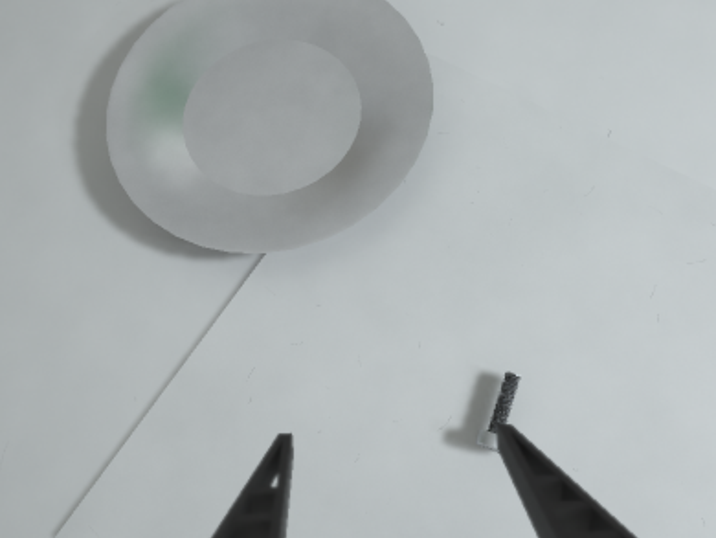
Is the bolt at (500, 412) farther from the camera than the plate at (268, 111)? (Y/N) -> N
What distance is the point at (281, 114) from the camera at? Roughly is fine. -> Looks like 354mm.
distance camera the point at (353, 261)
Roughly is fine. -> 323mm, roughly.
